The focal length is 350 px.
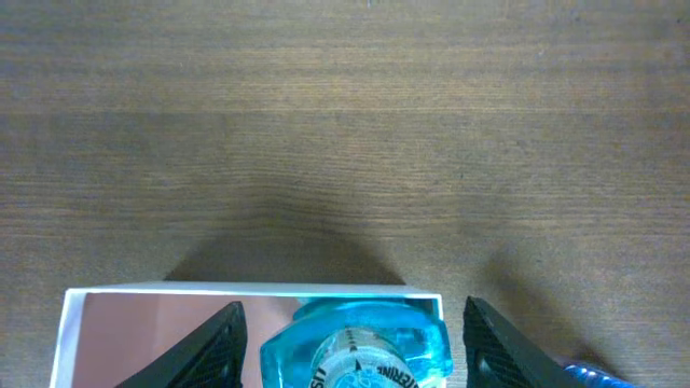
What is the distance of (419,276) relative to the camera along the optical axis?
26.9 centimetres

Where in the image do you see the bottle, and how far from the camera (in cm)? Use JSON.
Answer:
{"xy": [356, 350], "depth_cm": 10.1}

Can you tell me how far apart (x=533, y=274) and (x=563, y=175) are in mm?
86

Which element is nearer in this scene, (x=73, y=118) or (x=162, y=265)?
(x=162, y=265)

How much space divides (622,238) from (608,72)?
0.473ft

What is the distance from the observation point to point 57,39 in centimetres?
31.6

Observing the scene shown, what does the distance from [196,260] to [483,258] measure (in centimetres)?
22.4

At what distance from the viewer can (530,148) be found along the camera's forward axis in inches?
11.37

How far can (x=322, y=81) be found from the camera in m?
0.303

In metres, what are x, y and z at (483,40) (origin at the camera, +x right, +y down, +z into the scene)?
(0.126, -0.136, 0.309)

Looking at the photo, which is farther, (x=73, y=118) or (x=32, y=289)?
(x=73, y=118)

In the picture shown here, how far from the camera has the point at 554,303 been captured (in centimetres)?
26.5

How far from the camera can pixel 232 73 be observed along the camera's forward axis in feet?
1.005

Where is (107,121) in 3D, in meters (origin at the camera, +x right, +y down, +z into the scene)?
(-0.202, -0.062, 0.299)

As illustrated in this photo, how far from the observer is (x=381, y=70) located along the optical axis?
0.304 m

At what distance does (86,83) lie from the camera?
307 millimetres

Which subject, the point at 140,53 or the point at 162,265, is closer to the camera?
the point at 162,265

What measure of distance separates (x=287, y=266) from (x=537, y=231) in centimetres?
19.9
